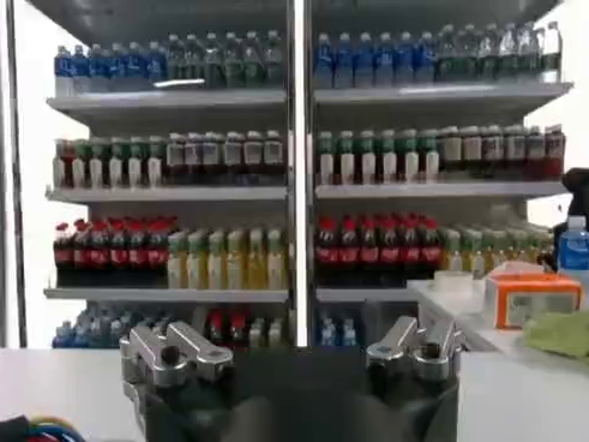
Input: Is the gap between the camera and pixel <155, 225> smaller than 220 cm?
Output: yes
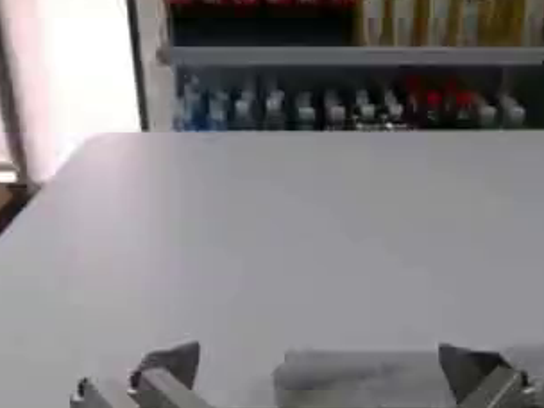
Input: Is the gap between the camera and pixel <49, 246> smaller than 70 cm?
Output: yes
